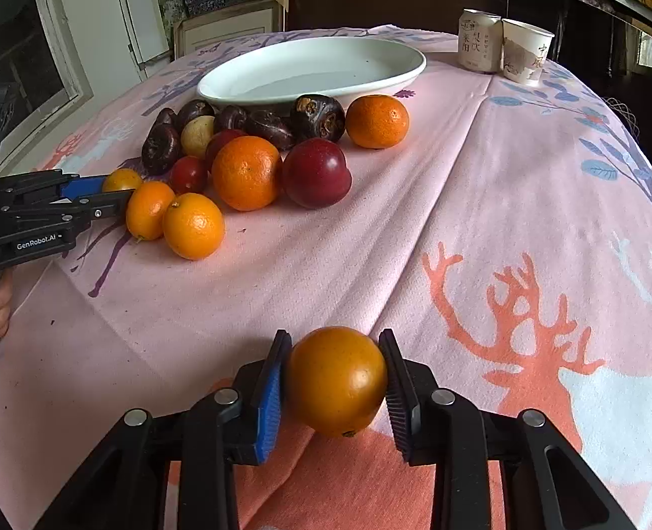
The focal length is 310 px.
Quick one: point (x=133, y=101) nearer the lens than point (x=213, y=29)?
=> yes
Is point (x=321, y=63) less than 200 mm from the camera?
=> no
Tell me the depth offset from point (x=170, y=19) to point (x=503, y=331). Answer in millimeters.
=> about -959 mm
